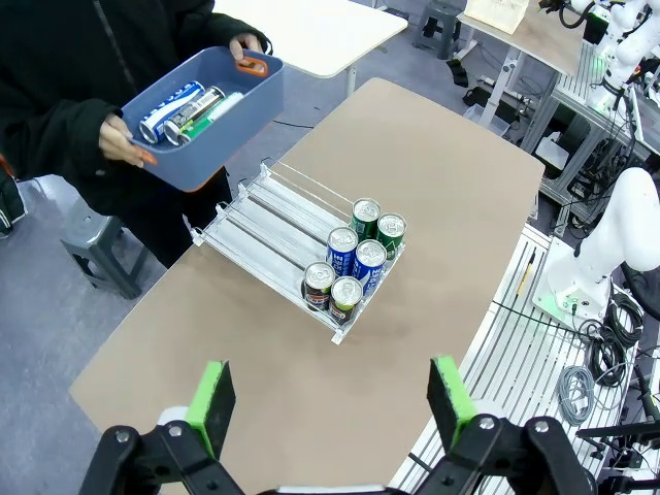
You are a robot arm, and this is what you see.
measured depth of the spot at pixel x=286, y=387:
63.4 cm
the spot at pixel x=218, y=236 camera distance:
77.1 cm
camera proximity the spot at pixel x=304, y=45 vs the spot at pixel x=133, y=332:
the spot at pixel x=133, y=332
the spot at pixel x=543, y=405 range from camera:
74.7 cm
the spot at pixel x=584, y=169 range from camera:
179.7 cm
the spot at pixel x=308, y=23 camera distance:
125.3 cm
